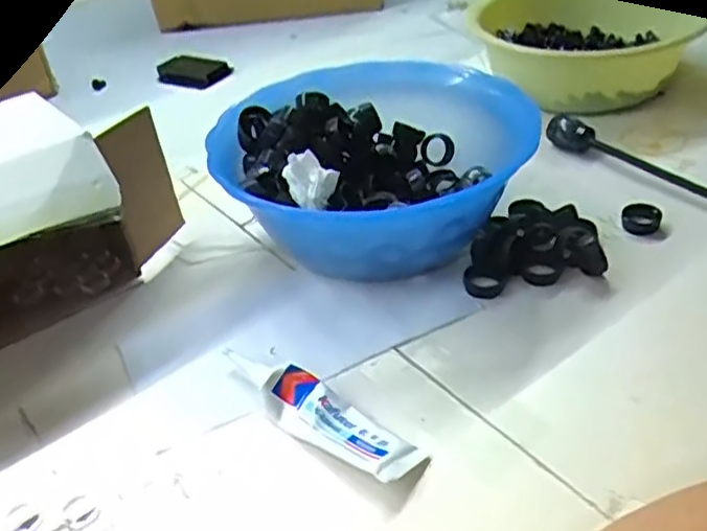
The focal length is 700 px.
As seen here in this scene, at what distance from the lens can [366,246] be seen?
476mm

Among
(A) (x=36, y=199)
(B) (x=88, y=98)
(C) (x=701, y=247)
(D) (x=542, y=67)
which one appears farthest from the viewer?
(B) (x=88, y=98)

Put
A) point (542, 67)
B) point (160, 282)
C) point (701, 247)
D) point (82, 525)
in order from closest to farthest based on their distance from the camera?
point (82, 525), point (701, 247), point (160, 282), point (542, 67)

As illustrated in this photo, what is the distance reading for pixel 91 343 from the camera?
1.658 feet

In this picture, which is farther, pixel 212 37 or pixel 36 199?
pixel 212 37

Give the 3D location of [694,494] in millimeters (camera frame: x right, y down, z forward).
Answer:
(138, 93, 285)

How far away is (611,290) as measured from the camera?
1.589 ft

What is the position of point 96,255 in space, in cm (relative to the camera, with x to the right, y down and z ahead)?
(-20.9, -0.8, 57.4)

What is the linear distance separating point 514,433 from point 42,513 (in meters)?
0.27

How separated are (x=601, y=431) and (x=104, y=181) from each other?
35.2 cm

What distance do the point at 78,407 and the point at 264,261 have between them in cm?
17.9

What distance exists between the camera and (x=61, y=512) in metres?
0.39

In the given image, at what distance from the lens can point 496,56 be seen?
74.0 centimetres

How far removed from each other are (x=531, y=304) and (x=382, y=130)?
21.5 centimetres

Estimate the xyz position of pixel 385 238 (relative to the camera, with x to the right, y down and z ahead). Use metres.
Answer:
(0.021, -0.018, 0.463)

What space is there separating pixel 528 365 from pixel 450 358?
4.9 cm

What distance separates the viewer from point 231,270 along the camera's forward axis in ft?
1.86

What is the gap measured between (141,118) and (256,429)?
0.851ft

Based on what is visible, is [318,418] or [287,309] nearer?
[318,418]

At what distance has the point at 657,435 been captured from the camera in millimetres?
387

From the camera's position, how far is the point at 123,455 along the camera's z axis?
424 mm

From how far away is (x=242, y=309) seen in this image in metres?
0.52

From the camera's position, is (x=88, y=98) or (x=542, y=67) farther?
(x=88, y=98)
